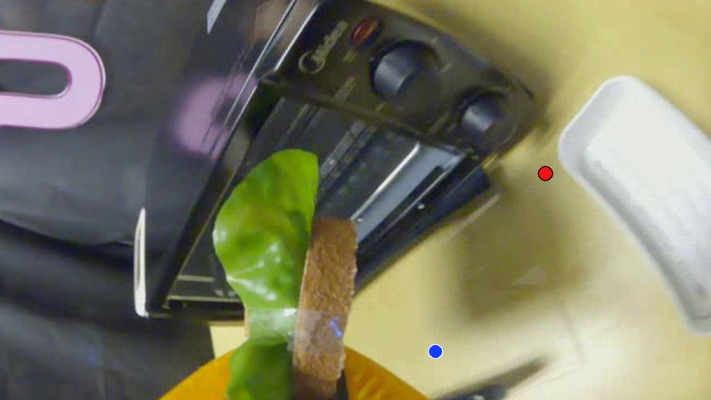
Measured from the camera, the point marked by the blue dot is 30.5 centimeters away.
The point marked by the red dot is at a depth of 27.1 centimeters.
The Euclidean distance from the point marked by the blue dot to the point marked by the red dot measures 19.0 centimeters.
